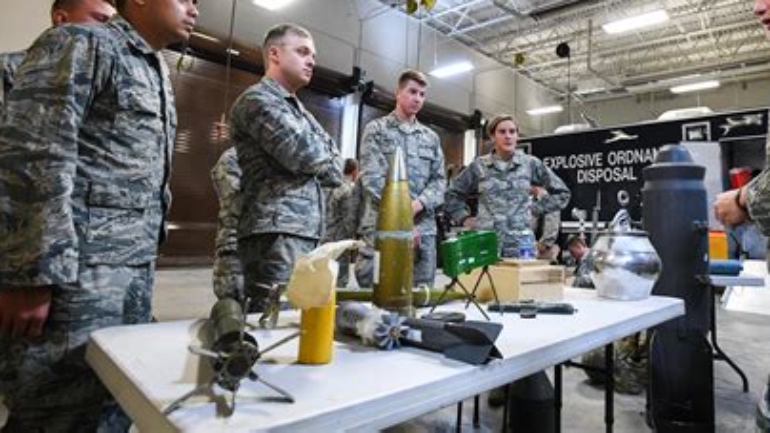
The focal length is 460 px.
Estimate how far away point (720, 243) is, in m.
2.80
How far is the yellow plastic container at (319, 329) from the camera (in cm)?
70.1
